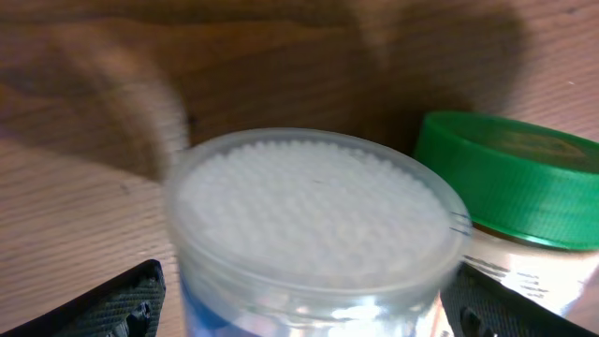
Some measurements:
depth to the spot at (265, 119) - 11.6 centimetres
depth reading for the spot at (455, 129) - 9.9 centimetres
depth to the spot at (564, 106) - 14.5 centimetres
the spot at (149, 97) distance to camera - 10.3 centimetres
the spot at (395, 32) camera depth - 11.2 centimetres
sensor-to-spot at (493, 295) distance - 7.0 centimetres
